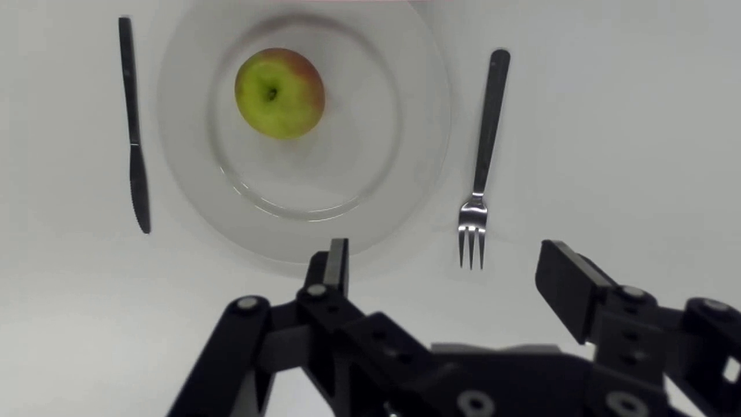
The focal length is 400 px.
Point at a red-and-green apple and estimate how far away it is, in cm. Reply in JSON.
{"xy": [281, 92], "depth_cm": 28.9}
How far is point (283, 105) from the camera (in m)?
0.29
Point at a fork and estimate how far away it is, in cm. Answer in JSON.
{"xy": [485, 148], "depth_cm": 34.7}
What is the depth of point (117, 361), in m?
0.44
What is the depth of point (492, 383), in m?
0.08
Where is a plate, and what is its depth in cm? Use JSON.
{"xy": [347, 144], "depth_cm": 35.6}
